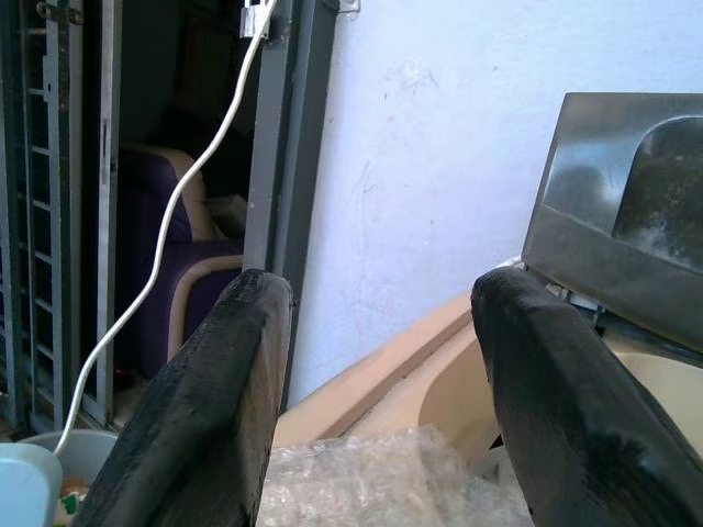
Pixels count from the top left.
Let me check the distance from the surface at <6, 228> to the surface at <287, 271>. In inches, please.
Roughly 38 in.

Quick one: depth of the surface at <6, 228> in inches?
Roughly 47 in.

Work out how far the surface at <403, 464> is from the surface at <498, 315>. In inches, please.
Roughly 4 in.

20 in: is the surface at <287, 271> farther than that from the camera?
Yep.

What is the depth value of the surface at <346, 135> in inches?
Roughly 26 in.

